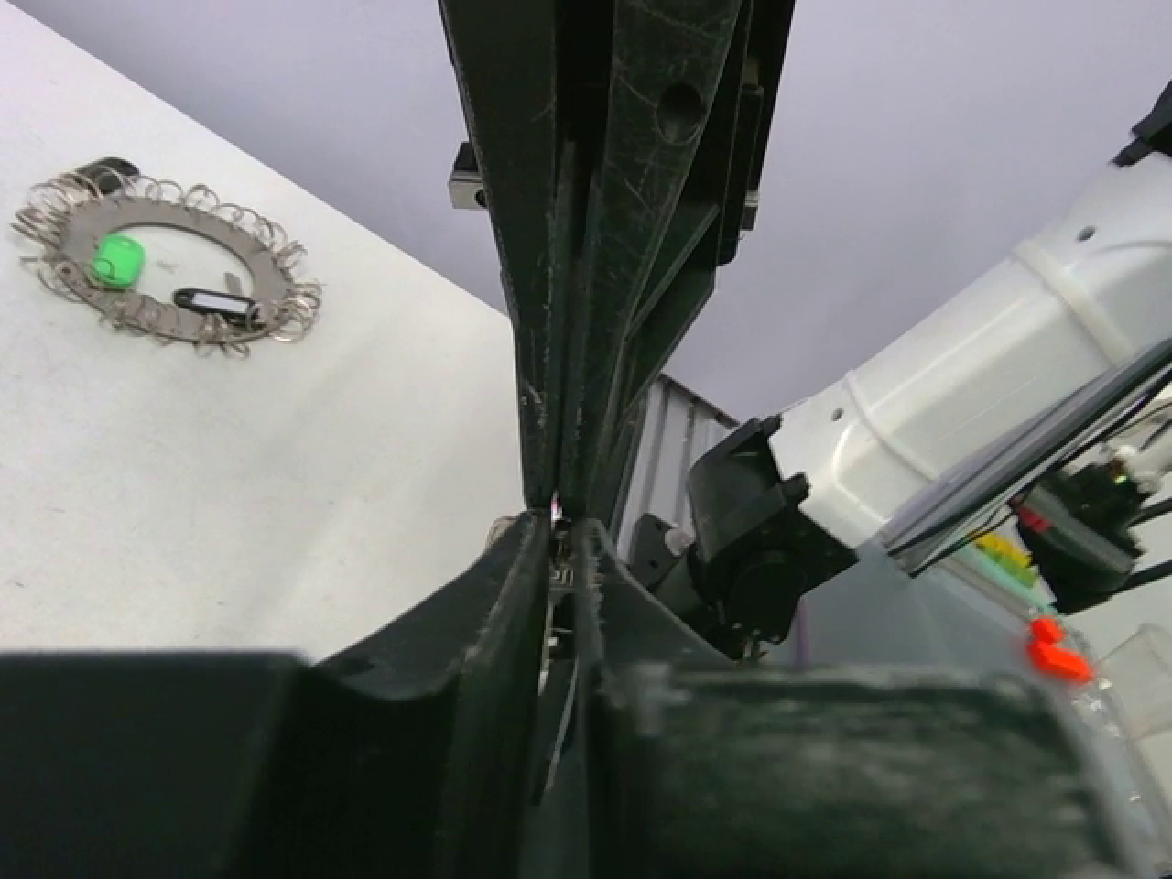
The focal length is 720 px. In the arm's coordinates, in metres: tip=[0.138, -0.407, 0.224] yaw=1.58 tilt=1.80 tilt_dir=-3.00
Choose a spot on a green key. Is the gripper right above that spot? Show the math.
Green key: pixel (119, 257)
Spot straight below the gripper: (558, 530)
Error right in the picture ≈ -0.206 m
Error up in the picture ≈ 0.288 m
Picture right, in the arm's axes = (cos(yaw), sin(yaw)) = (cos(1.58), sin(1.58)) = (-0.009, 1.000)
Picture up, in the arm's axes = (-sin(yaw), cos(yaw)) = (-1.000, -0.009)
Move = error right · picture right + error up · picture up = -0.206 · (-0.009, 1.000) + 0.288 · (-1.000, -0.009) = (-0.286, -0.209) m
Goal = tip + move = (0.138, -0.407) + (-0.286, -0.209) = (-0.148, -0.616) m
Length of the move = √((-0.286)² + (-0.209)²) = 0.354 m
Lined up (within 0.02 m)? 0.354 ≥ 0.02, so no
